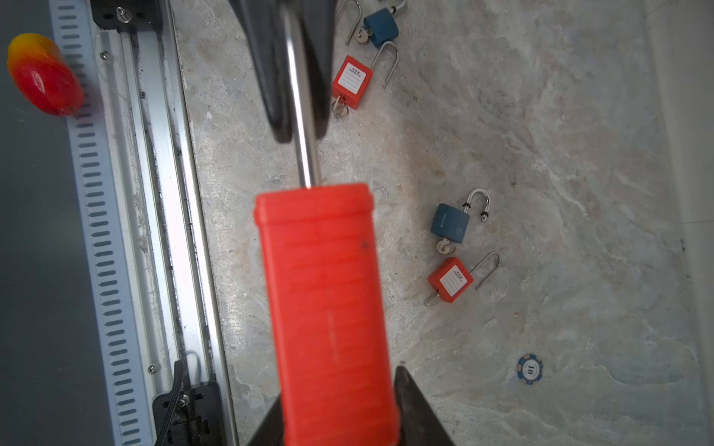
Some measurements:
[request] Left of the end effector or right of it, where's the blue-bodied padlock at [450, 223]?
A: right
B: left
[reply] A: right
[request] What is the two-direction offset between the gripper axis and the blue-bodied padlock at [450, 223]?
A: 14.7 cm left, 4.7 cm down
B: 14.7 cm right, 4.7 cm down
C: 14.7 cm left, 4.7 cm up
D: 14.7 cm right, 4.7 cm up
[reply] B: 14.7 cm right, 4.7 cm down
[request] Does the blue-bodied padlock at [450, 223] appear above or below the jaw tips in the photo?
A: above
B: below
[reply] A: above
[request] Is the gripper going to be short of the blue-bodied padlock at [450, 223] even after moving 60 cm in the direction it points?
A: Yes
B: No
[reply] B: No
